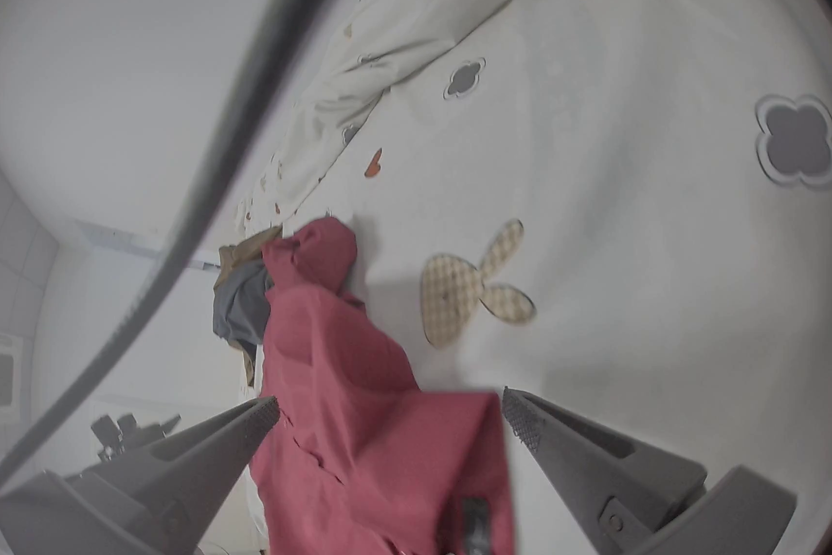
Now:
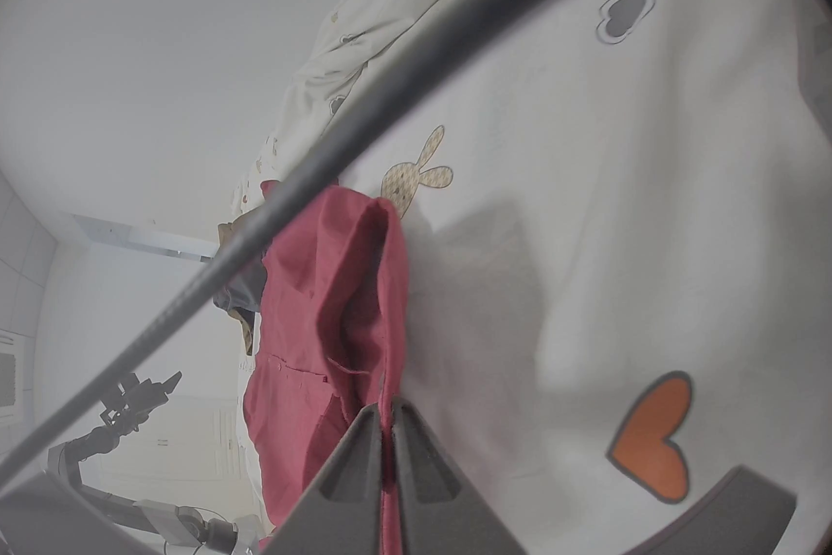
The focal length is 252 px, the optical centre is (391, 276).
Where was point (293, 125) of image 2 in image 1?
[301, 151]
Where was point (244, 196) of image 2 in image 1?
[247, 213]
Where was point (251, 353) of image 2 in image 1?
[252, 385]
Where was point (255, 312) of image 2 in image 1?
[257, 345]
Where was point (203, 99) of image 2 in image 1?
[206, 111]
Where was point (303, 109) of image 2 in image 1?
[312, 135]
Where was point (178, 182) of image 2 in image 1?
[181, 194]
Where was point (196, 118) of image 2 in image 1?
[199, 131]
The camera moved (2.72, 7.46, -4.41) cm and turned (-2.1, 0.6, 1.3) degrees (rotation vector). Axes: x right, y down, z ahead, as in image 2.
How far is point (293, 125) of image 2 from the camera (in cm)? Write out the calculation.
Same point in image 1: (301, 151)
Lens distortion: too large to triangulate
Depth ≈ 50.6 cm
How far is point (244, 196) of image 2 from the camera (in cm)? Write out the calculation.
Same point in image 1: (247, 213)
Lens distortion: too large to triangulate
Depth ≈ 114.5 cm
